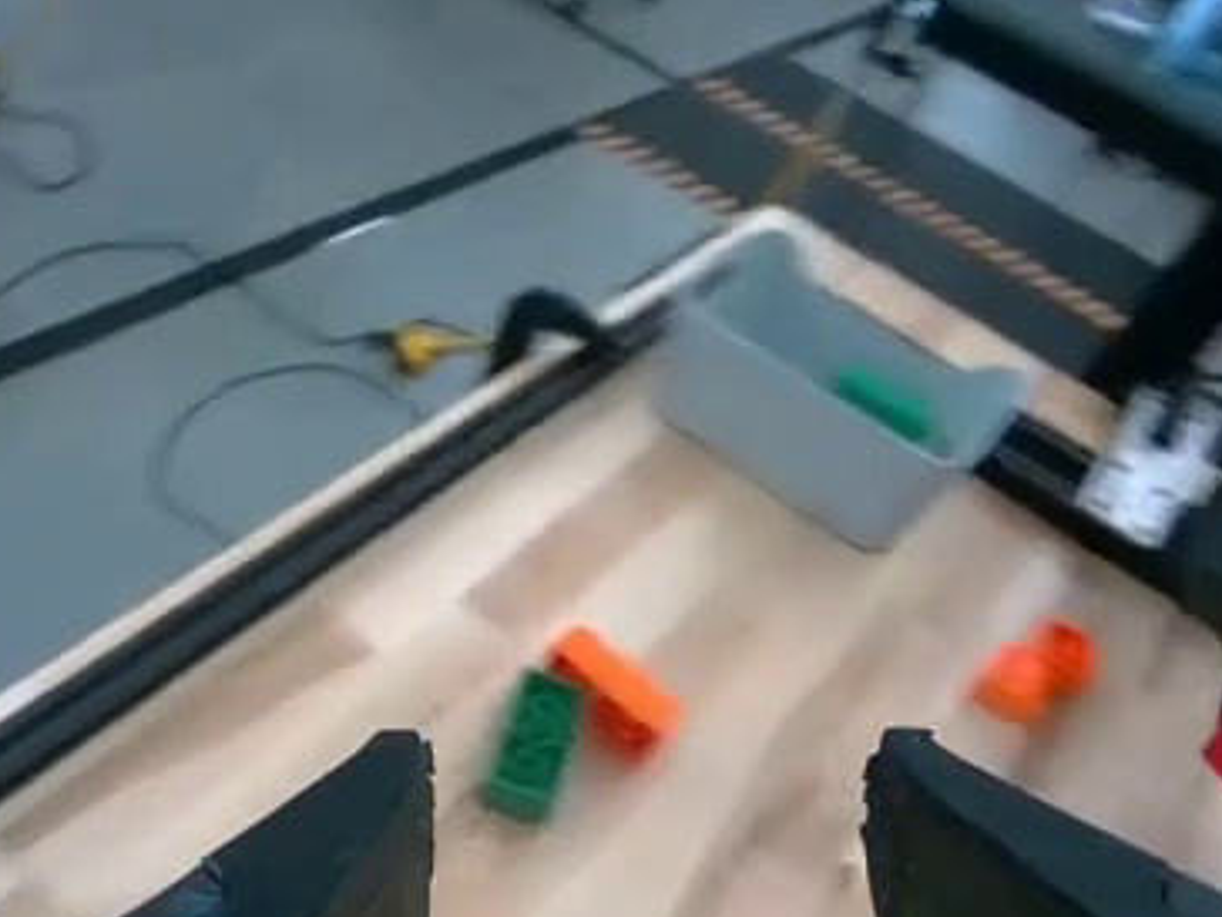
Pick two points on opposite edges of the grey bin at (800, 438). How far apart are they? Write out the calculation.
Actual span ≈ 18.3 cm
Edge pixels: (680, 309), (964, 475)
Span in the image = √((964 - 680)² + (475 - 309)²) = 329 px
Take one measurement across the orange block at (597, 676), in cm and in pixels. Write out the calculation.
Actual span ≈ 6.3 cm
Edge pixels: (561, 640), (661, 740)
Span in the image = √((661 - 561)² + (740 - 640)²) = 141 px
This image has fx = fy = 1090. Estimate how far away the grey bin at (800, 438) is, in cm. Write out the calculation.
Depth = focal length · actual span / span in the image = 1090 · 18.3 / 329 = 60.6 cm
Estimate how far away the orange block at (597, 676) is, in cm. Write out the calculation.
Depth = focal length · actual span / span in the image = 1090 · 6.3 / 141 = 48.7 cm
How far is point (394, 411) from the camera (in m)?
1.880
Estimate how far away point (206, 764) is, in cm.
44.9
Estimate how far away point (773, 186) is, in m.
2.787
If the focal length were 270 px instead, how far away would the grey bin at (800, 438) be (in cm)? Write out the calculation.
Depth = focal length · actual span / span in the image = 270 · 18.3 / 329 = 15.0 cm
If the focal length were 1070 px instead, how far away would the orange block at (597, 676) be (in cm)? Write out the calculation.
Depth = focal length · actual span / span in the image = 1070 · 6.3 / 141 = 47.8 cm
